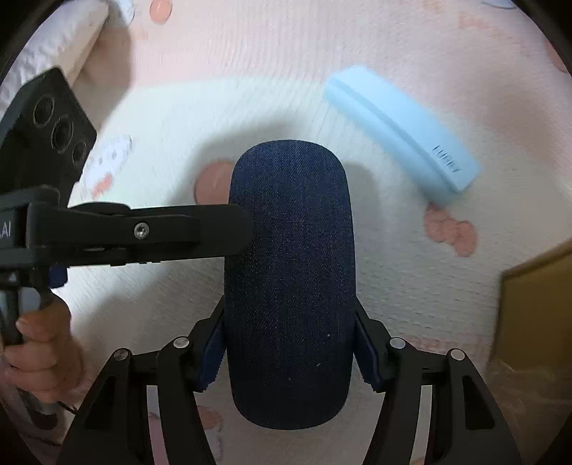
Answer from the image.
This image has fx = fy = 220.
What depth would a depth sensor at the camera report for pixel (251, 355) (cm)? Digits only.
9

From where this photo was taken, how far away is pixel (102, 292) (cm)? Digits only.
18

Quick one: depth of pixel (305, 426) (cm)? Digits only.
8

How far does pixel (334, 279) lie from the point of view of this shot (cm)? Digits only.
10

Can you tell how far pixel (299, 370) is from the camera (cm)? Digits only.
9

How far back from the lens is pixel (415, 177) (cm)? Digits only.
15

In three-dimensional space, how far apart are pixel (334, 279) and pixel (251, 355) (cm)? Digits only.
5

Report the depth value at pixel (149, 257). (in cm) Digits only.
7

